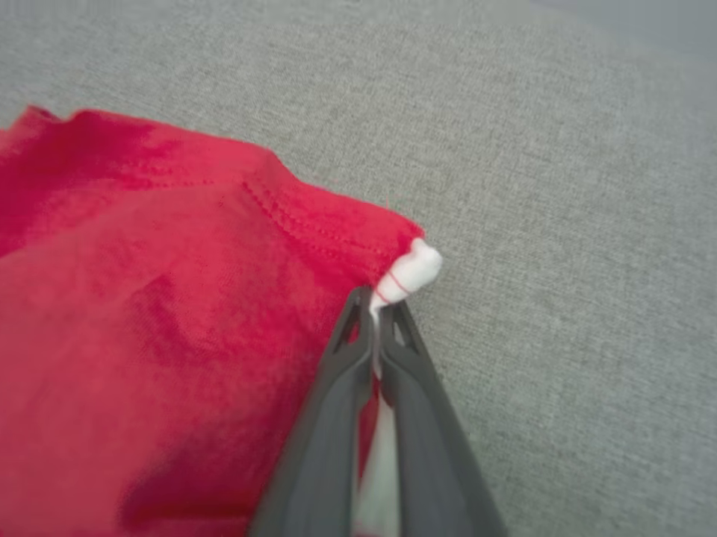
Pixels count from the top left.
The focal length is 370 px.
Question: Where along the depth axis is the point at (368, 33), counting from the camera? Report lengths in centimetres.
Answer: 16.1 cm.

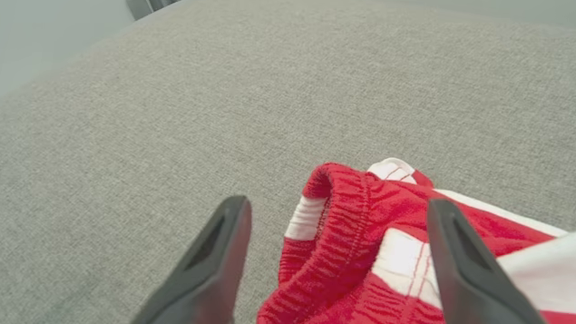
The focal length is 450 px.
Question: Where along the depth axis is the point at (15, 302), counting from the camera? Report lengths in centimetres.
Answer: 25.1 cm.

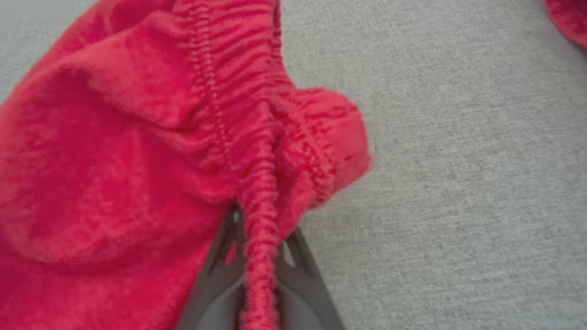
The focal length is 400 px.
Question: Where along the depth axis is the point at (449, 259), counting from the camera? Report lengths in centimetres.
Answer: 13.9 cm.

